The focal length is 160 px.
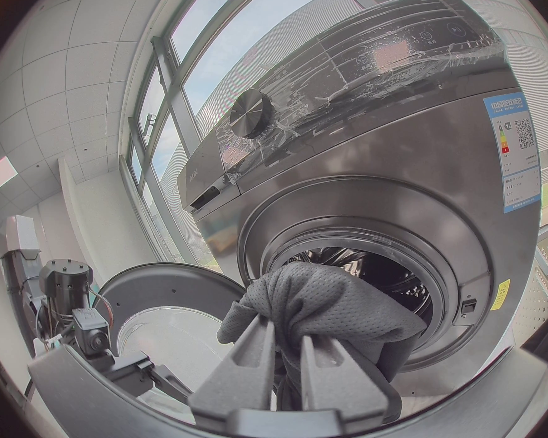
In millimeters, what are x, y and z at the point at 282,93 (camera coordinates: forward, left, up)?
(148, -8, 135)

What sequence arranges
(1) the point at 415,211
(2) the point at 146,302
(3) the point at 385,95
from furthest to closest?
(2) the point at 146,302, (1) the point at 415,211, (3) the point at 385,95

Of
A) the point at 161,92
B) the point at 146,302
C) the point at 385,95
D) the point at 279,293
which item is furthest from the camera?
the point at 161,92

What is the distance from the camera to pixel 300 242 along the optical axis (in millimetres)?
226

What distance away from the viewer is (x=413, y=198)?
123 millimetres

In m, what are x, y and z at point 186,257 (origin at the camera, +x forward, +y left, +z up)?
(2.321, 1.363, -0.599)

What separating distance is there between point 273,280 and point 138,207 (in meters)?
3.917

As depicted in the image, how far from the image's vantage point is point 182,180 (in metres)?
0.342

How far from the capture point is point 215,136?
23.5 cm

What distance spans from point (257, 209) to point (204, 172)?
12.5 cm

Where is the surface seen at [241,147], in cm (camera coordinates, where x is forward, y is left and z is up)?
(20.0, 4.3, 9.4)

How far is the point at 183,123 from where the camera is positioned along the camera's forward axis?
1.144 metres

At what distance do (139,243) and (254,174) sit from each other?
3.644 m

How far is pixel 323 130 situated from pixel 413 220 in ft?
0.425

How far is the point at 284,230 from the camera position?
23.9 centimetres

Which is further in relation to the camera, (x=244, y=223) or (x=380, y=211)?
(x=244, y=223)

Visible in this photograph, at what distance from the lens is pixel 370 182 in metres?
0.142

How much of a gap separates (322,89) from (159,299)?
411 mm

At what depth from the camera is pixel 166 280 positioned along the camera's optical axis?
26.8 cm

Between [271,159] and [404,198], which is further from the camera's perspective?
[271,159]

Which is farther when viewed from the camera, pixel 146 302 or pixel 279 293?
pixel 146 302

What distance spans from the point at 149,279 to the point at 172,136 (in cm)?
183.3

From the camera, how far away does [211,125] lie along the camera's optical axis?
44.42 inches
